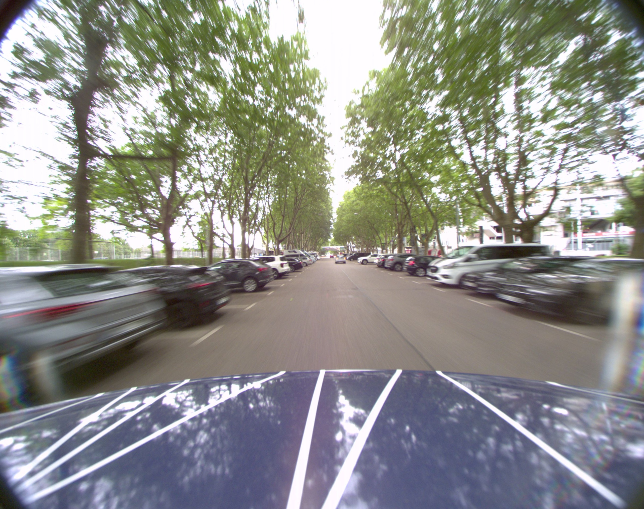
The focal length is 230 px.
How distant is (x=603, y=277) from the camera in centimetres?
602

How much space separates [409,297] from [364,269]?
13.8 metres

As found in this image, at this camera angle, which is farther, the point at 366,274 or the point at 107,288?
the point at 366,274

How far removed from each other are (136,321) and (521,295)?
302 inches

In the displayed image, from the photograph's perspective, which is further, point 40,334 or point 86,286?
point 86,286

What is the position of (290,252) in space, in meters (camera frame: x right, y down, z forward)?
(-5.46, -0.82, 37.52)

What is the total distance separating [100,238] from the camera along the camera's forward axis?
303 inches

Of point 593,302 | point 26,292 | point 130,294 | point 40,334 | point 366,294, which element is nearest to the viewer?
point 40,334

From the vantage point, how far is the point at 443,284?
33.4 feet

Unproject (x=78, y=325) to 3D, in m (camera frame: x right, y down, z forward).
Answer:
(-2.94, 0.82, 2.71)

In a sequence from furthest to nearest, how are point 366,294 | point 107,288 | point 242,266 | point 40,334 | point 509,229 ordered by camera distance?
point 509,229 > point 242,266 > point 366,294 > point 107,288 > point 40,334

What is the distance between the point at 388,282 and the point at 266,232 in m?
56.1

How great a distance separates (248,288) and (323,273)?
368 inches

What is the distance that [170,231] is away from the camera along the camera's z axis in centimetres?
2070

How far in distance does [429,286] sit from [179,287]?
10.2m

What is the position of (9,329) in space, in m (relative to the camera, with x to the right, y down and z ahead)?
(-3.29, 0.76, 2.38)

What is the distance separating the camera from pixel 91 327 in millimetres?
2811

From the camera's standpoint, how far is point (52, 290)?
281cm

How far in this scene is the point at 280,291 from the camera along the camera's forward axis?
423 inches

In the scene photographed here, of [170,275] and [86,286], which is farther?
[170,275]

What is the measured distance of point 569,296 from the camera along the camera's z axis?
15.2 ft

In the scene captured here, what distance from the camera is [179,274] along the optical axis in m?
5.38

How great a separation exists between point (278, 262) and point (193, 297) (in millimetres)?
10437
